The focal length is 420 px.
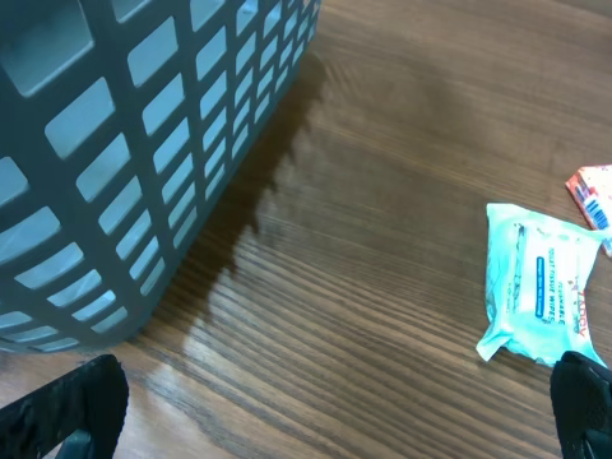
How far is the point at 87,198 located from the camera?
14.4cm

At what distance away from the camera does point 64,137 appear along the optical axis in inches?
4.82

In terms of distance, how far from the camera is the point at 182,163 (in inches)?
7.98

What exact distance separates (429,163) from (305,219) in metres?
0.124

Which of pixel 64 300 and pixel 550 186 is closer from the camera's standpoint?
pixel 64 300

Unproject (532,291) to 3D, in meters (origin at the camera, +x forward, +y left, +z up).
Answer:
(0.244, -0.140, -0.038)

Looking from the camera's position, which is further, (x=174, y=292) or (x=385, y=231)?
(x=385, y=231)

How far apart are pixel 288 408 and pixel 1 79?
206 mm

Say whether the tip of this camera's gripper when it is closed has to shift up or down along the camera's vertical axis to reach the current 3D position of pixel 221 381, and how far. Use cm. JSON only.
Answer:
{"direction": "down", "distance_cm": 5.6}

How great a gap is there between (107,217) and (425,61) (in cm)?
37.9

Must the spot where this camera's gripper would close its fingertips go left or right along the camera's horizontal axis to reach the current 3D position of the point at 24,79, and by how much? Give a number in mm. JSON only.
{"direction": "left", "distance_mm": 73}

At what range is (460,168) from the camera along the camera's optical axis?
349 mm

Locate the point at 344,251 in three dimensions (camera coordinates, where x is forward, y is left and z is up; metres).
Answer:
(0.298, -0.029, -0.016)

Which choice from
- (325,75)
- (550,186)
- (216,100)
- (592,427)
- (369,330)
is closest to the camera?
(592,427)

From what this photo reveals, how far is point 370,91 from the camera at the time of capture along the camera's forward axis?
0.398 m

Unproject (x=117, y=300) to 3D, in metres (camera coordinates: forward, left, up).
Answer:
(0.202, 0.088, -0.033)

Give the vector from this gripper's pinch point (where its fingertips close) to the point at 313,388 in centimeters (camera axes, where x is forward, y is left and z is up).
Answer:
(15.2, 0.3, -6.1)

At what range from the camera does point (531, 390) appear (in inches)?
9.80

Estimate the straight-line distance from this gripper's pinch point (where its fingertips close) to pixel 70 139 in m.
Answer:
0.100

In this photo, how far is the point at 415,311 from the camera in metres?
0.275

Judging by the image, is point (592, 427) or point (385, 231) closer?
point (592, 427)

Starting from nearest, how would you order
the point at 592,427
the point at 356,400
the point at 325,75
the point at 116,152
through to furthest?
1. the point at 592,427
2. the point at 116,152
3. the point at 356,400
4. the point at 325,75

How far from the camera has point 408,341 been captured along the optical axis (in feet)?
0.868

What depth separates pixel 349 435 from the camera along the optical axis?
0.234 m

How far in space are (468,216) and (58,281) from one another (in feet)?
0.904

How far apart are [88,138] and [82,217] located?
1.17 inches

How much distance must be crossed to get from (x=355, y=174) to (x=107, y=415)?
0.276 metres
